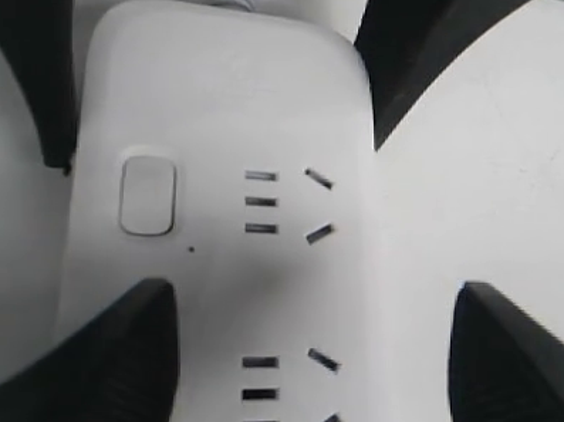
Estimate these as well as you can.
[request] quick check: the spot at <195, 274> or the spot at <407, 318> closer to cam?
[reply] The spot at <195, 274>.
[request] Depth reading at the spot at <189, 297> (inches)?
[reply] 6.0 inches.
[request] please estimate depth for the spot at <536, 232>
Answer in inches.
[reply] 8.7 inches.
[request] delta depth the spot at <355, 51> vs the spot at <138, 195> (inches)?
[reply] 1.1 inches.
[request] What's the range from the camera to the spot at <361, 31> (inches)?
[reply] 7.3 inches.
